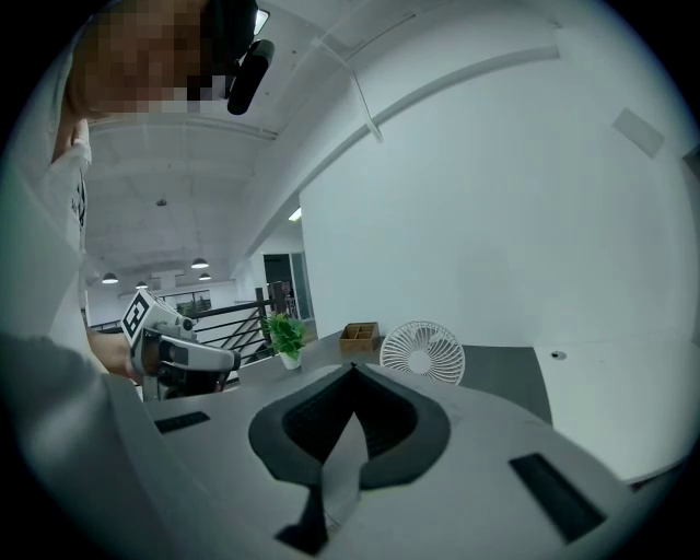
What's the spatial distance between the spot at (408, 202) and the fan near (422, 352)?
80.1 cm
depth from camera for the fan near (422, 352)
26.0 cm
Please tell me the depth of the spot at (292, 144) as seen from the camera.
152.0 cm
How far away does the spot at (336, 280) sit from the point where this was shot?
130.2 cm
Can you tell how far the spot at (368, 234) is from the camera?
102.8 cm
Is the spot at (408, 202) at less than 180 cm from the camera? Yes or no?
Yes
